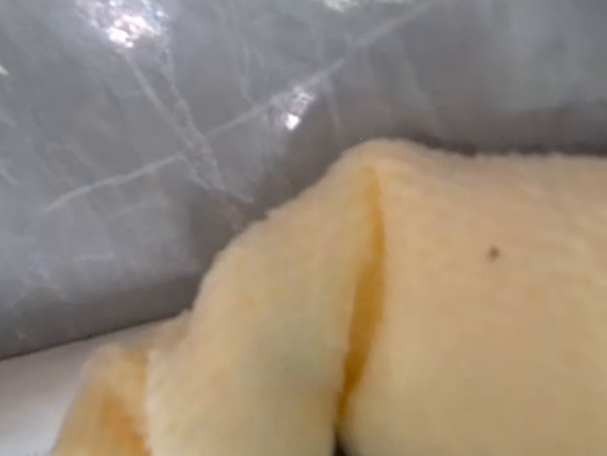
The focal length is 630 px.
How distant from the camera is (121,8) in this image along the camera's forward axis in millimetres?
88

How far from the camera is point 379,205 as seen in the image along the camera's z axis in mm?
82

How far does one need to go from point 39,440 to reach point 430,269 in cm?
7.2

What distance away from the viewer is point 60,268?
0.12 meters

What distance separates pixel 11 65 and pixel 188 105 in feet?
0.10

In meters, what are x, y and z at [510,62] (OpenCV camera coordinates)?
(0.026, -0.019, 0.077)

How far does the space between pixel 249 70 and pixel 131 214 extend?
0.03 metres

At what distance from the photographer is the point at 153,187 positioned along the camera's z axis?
0.337 ft

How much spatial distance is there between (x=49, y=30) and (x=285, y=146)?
0.04 metres

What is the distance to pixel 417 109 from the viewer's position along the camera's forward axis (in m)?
0.08

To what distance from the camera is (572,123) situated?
0.08 m

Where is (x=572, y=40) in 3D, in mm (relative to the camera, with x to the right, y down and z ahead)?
(32, -21, 74)

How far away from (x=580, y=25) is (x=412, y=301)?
3.7 centimetres

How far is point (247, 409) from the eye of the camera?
0.254 ft

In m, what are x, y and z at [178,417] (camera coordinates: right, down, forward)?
(-0.015, 0.019, 0.079)

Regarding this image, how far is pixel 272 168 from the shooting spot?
0.10 m

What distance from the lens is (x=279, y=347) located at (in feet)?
0.26
